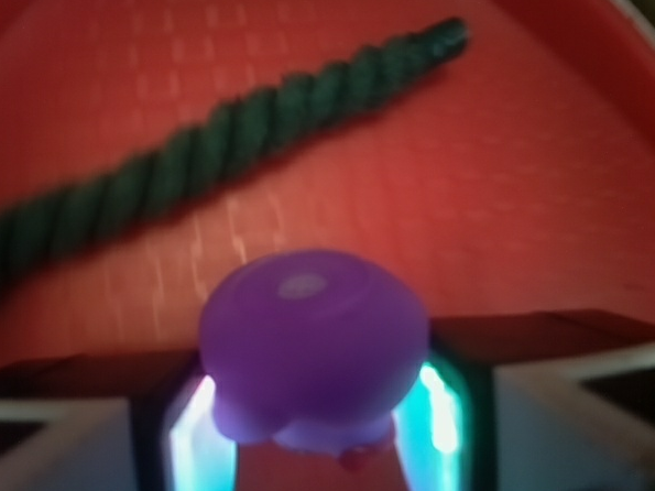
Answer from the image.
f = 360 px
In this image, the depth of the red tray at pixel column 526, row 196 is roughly 91 mm.
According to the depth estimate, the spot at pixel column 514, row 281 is 87 mm from the camera.
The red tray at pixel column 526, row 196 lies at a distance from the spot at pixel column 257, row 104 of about 69 mm.
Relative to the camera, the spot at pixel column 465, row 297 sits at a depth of 84 mm.
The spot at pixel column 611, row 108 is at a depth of 101 mm.
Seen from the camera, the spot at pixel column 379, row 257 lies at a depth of 82 mm.
